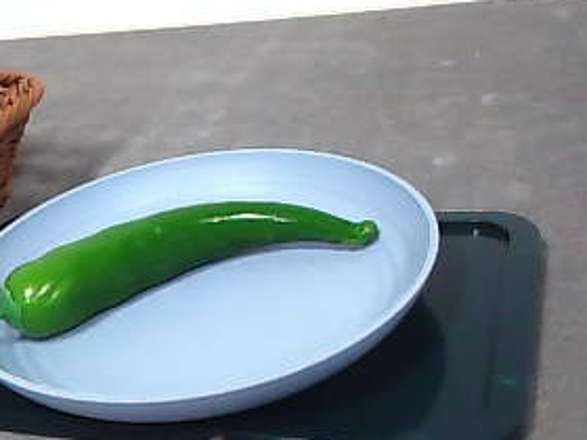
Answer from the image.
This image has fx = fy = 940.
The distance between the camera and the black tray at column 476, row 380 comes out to 33.2 centimetres.
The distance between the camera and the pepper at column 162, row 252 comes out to 40.0 centimetres.
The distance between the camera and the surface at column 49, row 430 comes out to 33.9 centimetres.
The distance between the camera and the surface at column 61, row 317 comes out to 37.4 centimetres.
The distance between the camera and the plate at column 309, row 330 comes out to 36.7 centimetres.
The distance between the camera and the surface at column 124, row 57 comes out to 73.8 centimetres.
